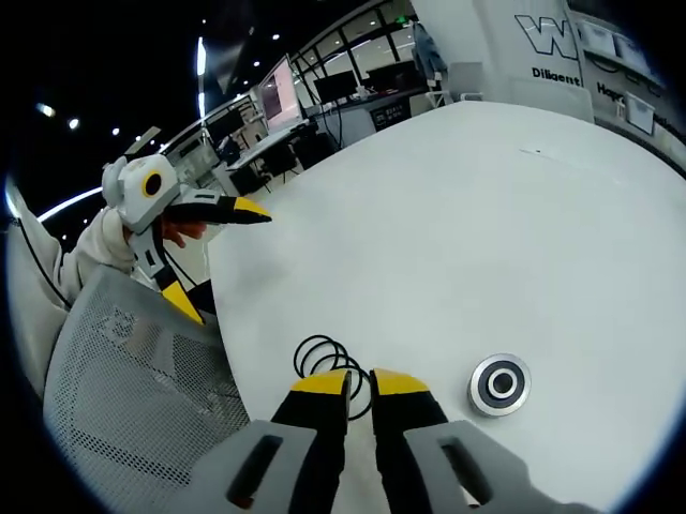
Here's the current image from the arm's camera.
From the lens, point <170, 288> is about 6.8 inches away.
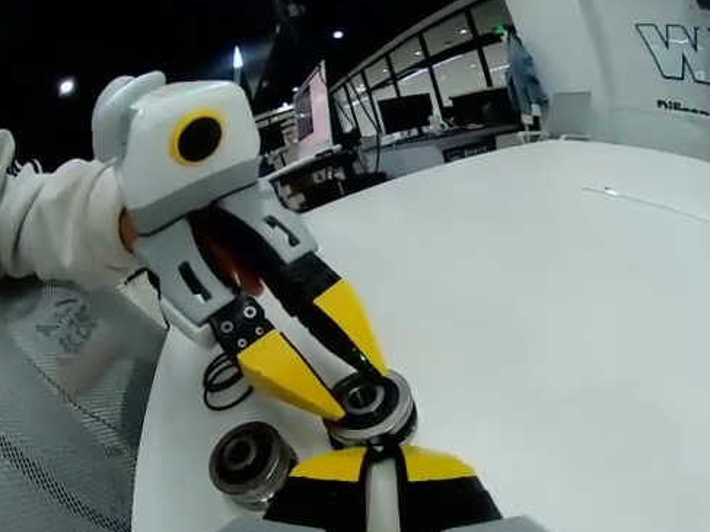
From the lens, point <172, 226> is about 5.4 inches away.
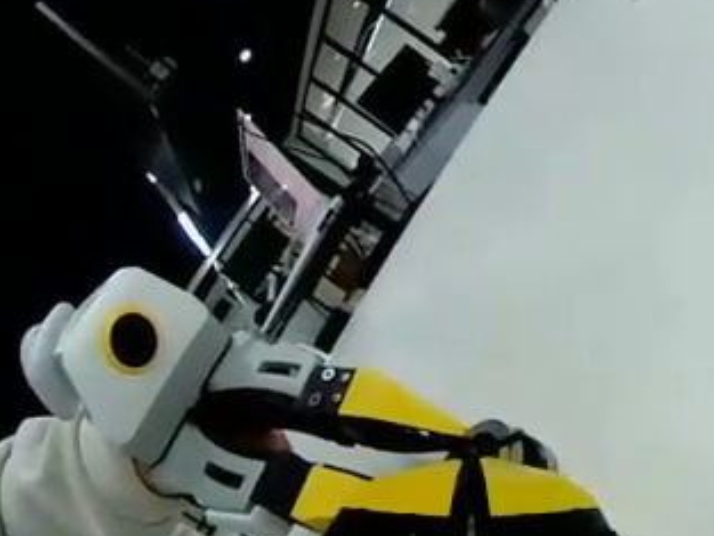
From the lens, point <553, 270> is about 8.2 inches away.
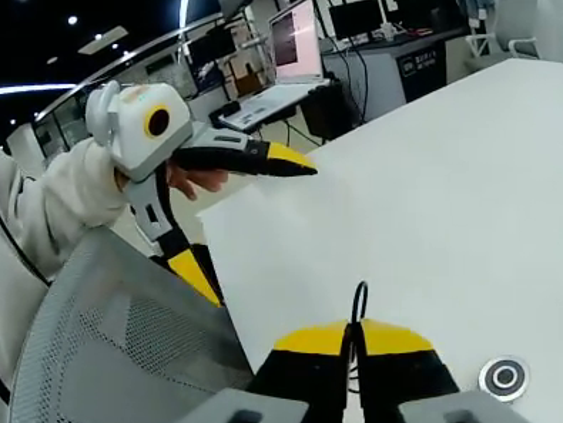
From the lens, point <117, 59> is about 184.4 inches away.
